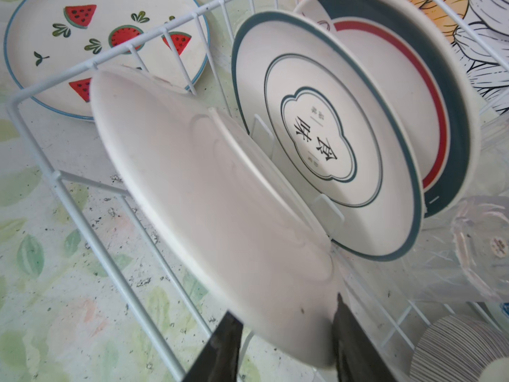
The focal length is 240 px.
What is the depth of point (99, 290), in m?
0.214
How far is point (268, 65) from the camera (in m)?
0.170
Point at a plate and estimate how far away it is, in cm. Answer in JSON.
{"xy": [342, 153], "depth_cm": 16.0}
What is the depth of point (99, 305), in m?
0.211
